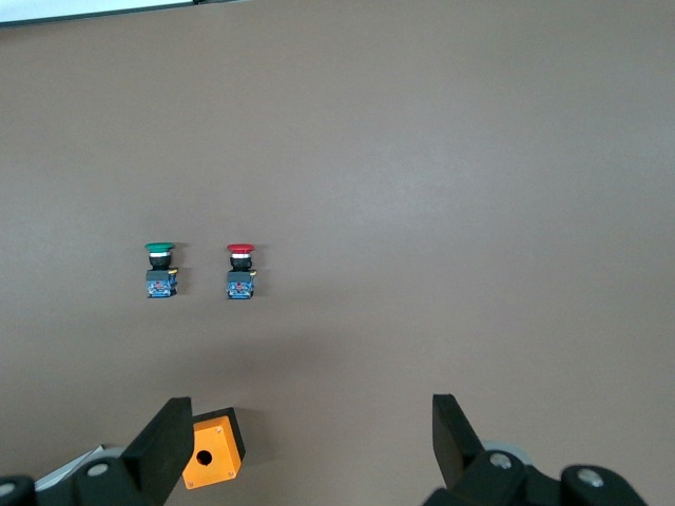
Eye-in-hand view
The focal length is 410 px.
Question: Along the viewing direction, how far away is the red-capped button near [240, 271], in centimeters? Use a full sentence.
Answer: From the lens, the red-capped button near [240, 271] is about 58.7 centimeters away.

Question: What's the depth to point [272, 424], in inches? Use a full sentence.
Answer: Along the camera's viewing axis, point [272, 424] is 24.6 inches out.

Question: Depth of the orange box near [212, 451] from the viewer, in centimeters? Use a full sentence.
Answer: The orange box near [212, 451] sits 56.2 centimeters from the camera.

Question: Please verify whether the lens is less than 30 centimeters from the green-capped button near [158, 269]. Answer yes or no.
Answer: no

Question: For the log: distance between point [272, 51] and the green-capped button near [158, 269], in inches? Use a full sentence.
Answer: The actual distance between point [272, 51] and the green-capped button near [158, 269] is close to 14.1 inches.

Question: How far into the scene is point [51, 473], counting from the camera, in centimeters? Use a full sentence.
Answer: Looking through the camera, point [51, 473] is about 61.7 centimeters away.

